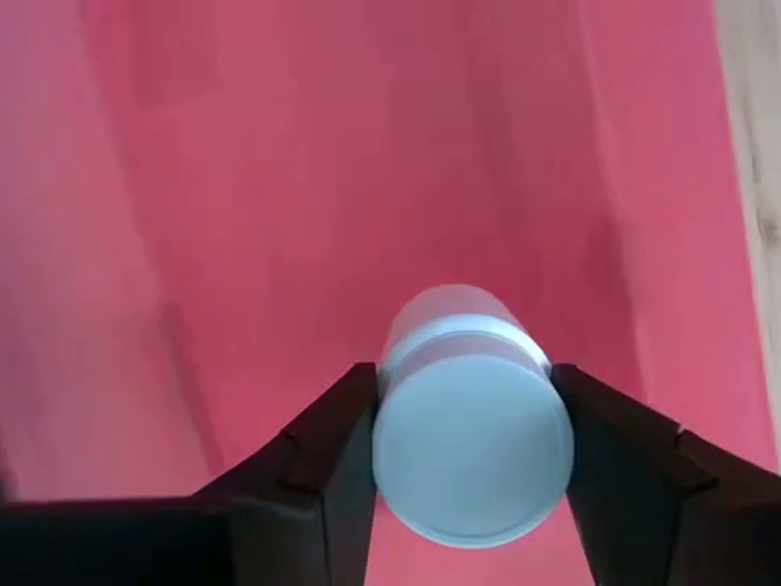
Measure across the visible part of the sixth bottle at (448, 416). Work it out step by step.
Actual span ≈ 3.2 cm
Opposite edges: (378, 416), (568, 416)
Span in the image = 568 - 378 = 190 px
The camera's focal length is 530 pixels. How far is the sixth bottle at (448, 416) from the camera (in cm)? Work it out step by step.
Depth = focal length · actual span / span in the image = 530 · 3.2 / 190 = 8.9 cm
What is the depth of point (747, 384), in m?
0.175
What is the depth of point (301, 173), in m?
0.185
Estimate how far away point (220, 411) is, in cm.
20.2
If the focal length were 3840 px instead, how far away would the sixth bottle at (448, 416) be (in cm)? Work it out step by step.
Depth = focal length · actual span / span in the image = 3840 · 3.2 / 190 = 64.7 cm
